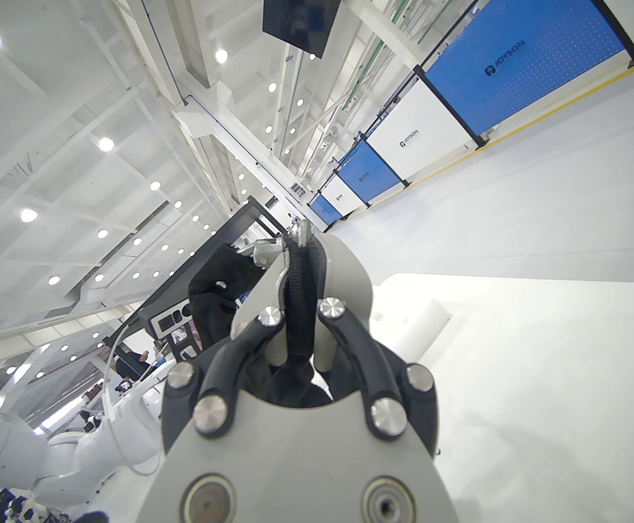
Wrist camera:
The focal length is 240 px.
- I'm checking: point column 521, row 245 further than 60 centimetres from the camera? Write 1 for yes and 0 for no.
- 1
- Give the depth of point column 332, row 94 relative to the camera.
- approximately 570 centimetres
- i need the depth for point column 449, row 110
- approximately 255 centimetres
- For this image, determine the depth of point column 81, row 296.
- approximately 533 centimetres
- Is the distance from the camera to point column 455, row 247 greater than the distance to point column 169, row 103? Write 1 for yes and 0 for no.
- 0
- In this picture, how far from the camera is point column 530, row 143?
- approximately 181 centimetres
